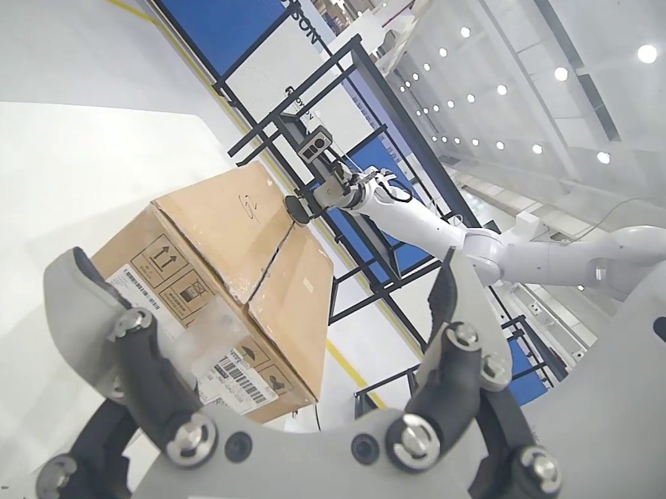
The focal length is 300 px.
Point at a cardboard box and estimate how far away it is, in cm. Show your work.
Location: (225, 236)
Edges: (163, 196), (319, 389)
Size in the image = √((319 - 163)² + (389 - 196)²) = 248 px
Real size ≈ 23.2 cm
Distance = focal length · real size / size in the image = 300 · 23.2 / 248 = 28.1 cm
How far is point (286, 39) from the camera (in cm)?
271.4
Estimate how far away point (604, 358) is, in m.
0.38
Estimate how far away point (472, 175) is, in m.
6.08
